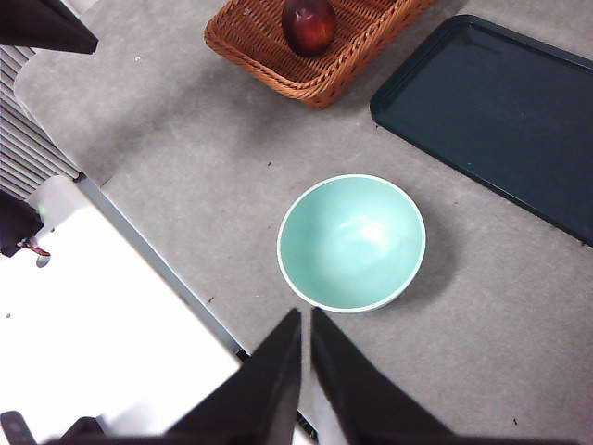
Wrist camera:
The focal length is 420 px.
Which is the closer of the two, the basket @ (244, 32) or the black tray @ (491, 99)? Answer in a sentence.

Between the basket @ (244, 32) and the black tray @ (491, 99), the lens is nearest to the black tray.

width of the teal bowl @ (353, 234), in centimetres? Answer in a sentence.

Width-wise, the teal bowl @ (353, 234) comes in at 12cm.

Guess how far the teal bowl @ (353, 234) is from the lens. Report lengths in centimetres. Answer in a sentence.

In this image, the depth of the teal bowl @ (353, 234) is roughly 39cm.

